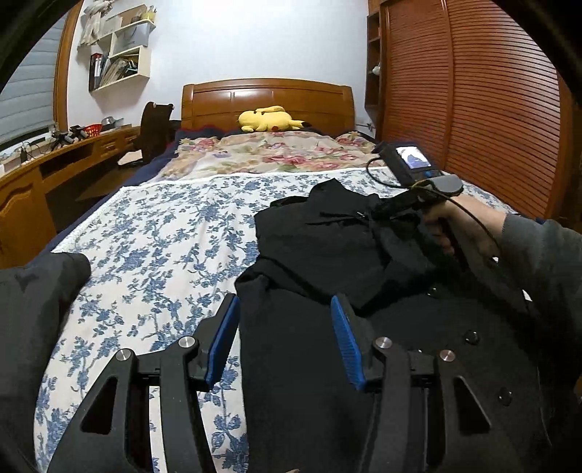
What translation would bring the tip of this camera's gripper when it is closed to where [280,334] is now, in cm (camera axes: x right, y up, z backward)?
(-0.5, -4.8, -6.6)

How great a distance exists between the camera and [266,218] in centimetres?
38.5

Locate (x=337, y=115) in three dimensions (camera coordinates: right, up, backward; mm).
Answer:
(419, 1048, -1569)

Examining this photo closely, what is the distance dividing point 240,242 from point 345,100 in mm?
1784

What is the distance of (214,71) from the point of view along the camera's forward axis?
1.30 meters

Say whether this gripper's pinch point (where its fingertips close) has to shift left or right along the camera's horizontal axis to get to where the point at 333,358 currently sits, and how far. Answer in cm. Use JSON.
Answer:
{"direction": "right", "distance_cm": 4.2}

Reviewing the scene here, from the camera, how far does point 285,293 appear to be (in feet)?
0.79

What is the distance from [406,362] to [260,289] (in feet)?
0.61

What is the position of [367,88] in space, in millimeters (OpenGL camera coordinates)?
(707, 1364, -1509)

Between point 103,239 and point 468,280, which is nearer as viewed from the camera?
point 468,280

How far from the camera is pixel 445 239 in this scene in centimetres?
26.1

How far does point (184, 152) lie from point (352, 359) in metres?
1.27

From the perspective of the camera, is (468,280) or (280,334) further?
(468,280)

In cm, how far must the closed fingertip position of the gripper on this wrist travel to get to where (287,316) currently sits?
9.3

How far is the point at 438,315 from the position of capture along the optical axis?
0.22m

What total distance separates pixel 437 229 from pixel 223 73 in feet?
6.06

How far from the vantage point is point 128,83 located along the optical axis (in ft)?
3.76

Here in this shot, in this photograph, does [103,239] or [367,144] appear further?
[367,144]

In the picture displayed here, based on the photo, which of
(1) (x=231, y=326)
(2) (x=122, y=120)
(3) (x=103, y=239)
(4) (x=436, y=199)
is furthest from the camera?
(2) (x=122, y=120)

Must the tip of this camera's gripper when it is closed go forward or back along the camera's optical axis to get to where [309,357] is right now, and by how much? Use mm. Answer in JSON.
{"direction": "forward", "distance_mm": 48}

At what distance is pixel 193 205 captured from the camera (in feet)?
1.48

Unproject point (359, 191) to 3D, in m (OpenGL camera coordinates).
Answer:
(0.196, 0.142, -0.565)

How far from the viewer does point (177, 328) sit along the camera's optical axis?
0.20 metres

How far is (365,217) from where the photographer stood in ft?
1.32

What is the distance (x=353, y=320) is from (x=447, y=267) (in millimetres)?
270

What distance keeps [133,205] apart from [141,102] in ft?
5.19

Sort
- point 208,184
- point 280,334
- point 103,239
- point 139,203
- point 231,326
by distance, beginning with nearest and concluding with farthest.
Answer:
point 231,326 < point 280,334 < point 103,239 < point 139,203 < point 208,184
